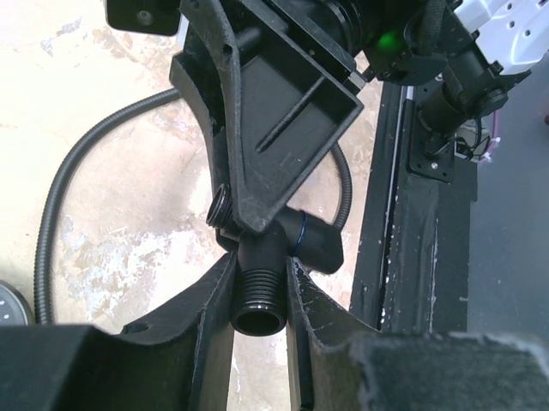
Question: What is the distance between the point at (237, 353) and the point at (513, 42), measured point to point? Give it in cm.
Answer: That's roughly 43.2 centimetres.

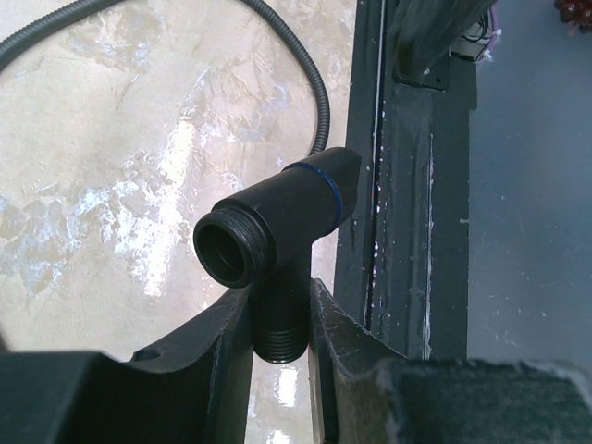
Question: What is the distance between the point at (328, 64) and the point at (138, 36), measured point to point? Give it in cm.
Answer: That's roughly 20.6 centimetres.

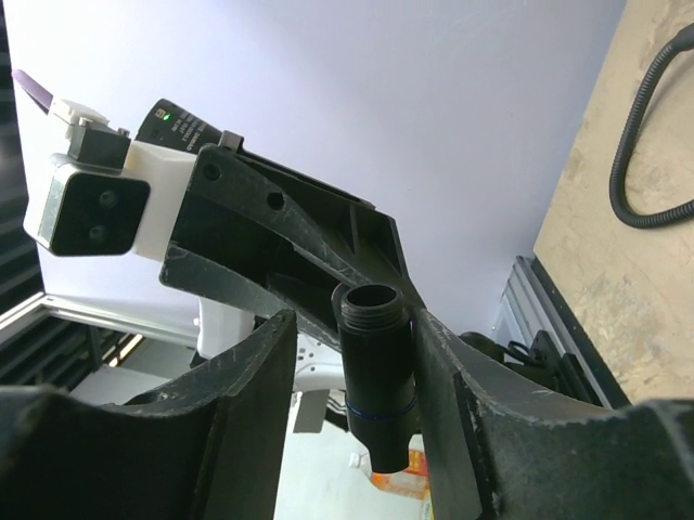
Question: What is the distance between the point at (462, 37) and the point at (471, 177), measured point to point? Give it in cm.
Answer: That's roughly 20.5 centimetres.

